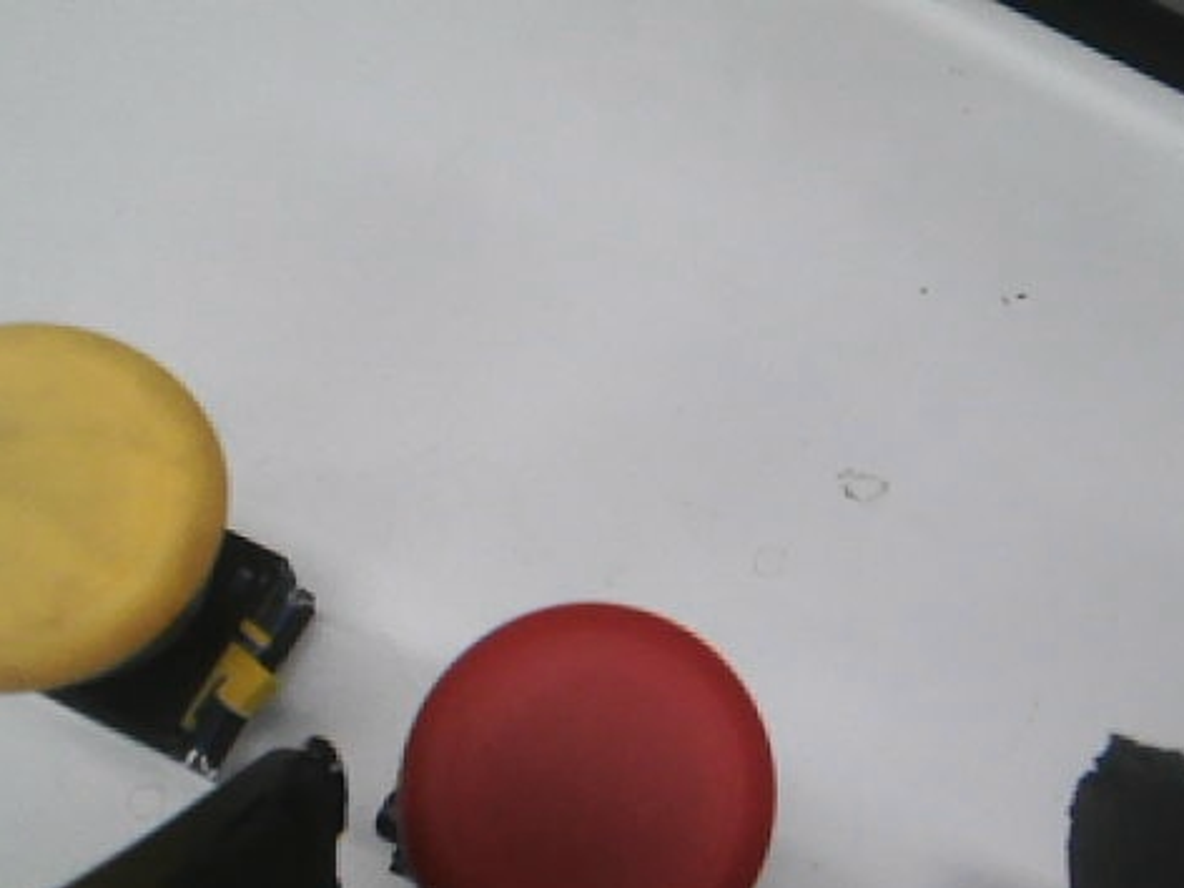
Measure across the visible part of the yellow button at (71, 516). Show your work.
Actual span ≈ 3.7 cm
Opposite edges: (71, 329), (71, 681)
Span in pixels = 681 − 329 = 352 px
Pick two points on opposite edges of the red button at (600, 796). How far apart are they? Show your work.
Actual span ≈ 3.8 cm
Opposite edges: (400, 796), (773, 796)
Span in pixels = 773 − 400 = 373 px
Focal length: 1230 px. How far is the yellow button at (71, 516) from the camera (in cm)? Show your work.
Depth = focal length × actual span / span in pixels = 1230 × 3.7 / 352 = 12.9 cm
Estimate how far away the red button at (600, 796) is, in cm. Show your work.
Depth = focal length × actual span / span in pixels = 1230 × 3.8 / 373 = 12.5 cm
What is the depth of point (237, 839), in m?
0.094
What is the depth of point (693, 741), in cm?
12.8
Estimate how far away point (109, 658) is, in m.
0.121
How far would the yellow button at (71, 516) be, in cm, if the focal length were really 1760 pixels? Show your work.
Depth = focal length × actual span / span in pixels = 1760 × 3.7 / 352 = 18.5 cm
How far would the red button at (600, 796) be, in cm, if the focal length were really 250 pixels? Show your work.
Depth = focal length × actual span / span in pixels = 250 × 3.8 / 373 = 2.5 cm
